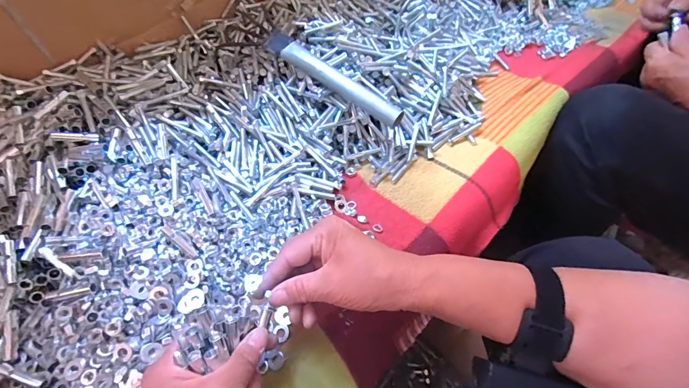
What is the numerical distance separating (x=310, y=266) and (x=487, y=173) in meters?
0.28

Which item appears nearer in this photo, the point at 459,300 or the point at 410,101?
the point at 459,300

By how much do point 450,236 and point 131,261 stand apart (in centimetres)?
34.3

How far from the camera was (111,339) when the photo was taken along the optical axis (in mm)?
322

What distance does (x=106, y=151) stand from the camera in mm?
375

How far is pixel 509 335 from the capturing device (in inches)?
10.29

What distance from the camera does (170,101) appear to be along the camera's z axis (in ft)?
1.47

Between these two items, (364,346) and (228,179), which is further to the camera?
(228,179)

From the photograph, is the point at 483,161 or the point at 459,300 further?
the point at 483,161

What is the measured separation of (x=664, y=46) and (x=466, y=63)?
0.31m

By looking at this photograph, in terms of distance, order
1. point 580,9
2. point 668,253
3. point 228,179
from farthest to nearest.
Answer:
point 580,9, point 668,253, point 228,179

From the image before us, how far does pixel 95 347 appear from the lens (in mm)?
321

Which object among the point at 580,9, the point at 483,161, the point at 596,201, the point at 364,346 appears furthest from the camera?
the point at 580,9

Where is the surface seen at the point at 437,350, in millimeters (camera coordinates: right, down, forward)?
(151, 254, 563)

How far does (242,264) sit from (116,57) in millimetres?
344

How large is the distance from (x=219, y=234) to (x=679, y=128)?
24.30 inches

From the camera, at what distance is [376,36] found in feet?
1.95

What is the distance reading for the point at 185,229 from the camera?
362 mm

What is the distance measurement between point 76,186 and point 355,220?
0.986 ft

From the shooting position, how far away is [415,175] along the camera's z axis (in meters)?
0.45

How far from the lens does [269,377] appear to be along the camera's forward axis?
12.57 inches

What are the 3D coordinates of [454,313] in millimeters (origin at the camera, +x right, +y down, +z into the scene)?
(81, 88, 257)

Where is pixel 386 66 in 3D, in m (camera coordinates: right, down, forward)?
(0.059, -0.181, 0.490)
